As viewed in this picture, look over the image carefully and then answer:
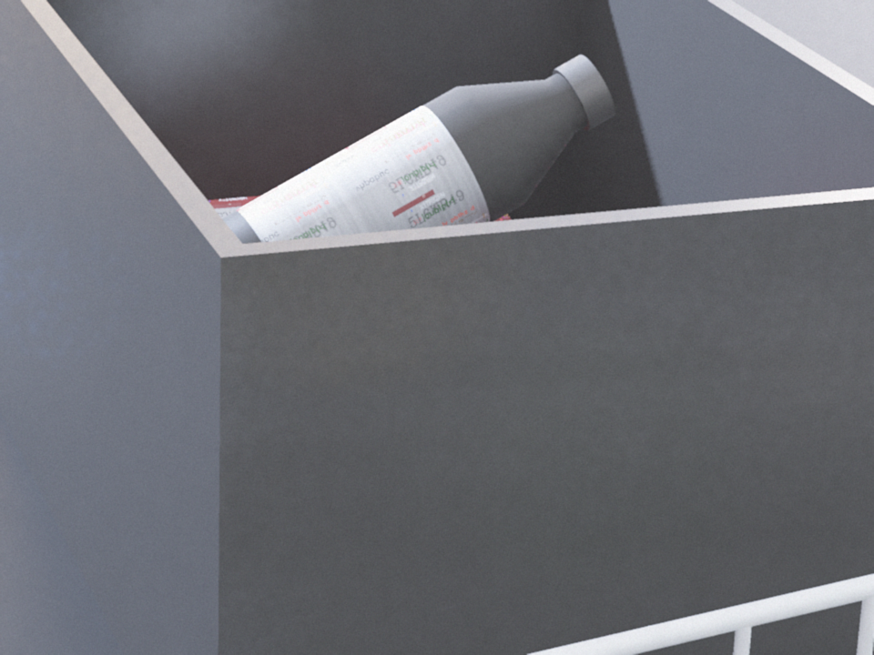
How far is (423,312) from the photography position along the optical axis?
0.942m

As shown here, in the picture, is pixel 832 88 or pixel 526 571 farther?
pixel 832 88

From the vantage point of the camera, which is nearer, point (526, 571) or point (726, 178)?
point (526, 571)

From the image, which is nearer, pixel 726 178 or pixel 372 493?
pixel 372 493

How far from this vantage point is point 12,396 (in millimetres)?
1292

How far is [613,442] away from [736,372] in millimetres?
51

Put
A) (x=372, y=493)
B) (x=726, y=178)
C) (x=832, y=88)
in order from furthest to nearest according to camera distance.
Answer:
(x=726, y=178)
(x=832, y=88)
(x=372, y=493)

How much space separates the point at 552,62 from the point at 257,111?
0.150 meters

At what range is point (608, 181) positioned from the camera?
4.420 feet

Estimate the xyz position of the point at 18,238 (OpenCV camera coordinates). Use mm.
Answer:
(-185, -39, 1240)

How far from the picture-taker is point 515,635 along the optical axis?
1003mm

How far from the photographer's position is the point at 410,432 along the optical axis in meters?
0.958

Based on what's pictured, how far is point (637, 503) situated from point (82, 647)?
252 mm

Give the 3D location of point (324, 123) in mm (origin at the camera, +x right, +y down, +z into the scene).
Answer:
(-54, -97, 1333)

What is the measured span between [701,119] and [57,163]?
11.41 inches

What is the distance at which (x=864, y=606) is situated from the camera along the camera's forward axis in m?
0.925

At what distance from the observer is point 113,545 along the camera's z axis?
3.647 ft

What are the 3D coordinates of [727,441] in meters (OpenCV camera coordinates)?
(0.104, 0.041, 1.003)

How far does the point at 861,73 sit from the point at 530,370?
981mm

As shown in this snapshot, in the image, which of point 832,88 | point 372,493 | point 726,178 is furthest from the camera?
point 726,178

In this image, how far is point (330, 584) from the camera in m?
0.969

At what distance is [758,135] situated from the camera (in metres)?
1.187

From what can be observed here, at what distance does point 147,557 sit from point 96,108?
171 mm
